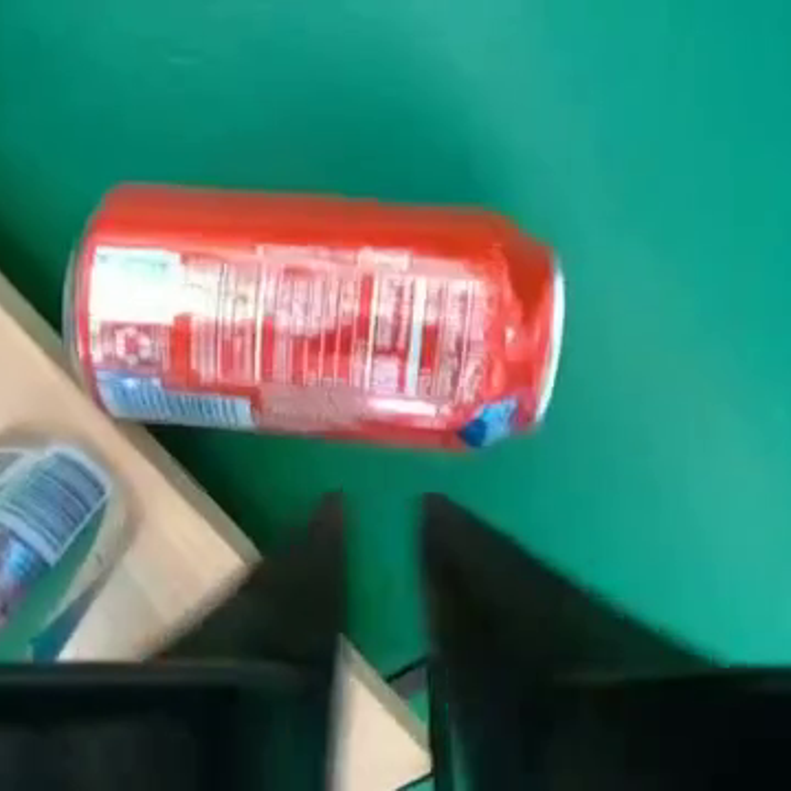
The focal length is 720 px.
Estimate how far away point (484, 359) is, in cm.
13.7
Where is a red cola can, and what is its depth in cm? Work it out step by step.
Position in the image: (295, 315)
Edge pixels: (66, 294), (560, 338)
Size in the image = √((560 - 66)² + (338 - 294)²) = 496 px
Real size ≈ 10.1 cm
Depth = focal length · real size / size in the image = 720 · 10.1 / 496 = 14.7 cm
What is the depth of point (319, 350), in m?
0.139
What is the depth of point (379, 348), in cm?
13.7
